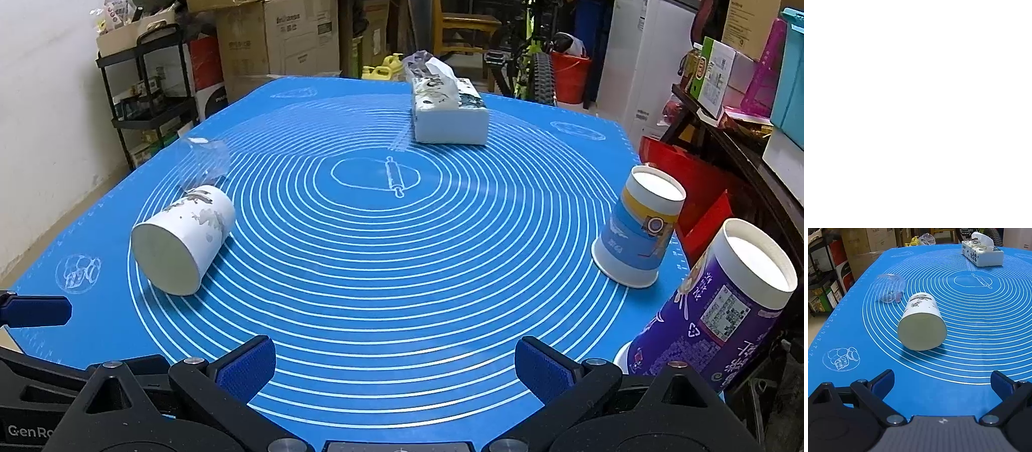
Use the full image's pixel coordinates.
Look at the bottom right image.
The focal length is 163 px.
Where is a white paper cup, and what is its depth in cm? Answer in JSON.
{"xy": [921, 323], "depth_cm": 20.4}
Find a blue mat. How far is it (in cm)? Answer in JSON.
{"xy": [986, 354], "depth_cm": 22.7}
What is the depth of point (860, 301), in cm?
33.7
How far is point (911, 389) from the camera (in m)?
0.19
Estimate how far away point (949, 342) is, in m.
0.25
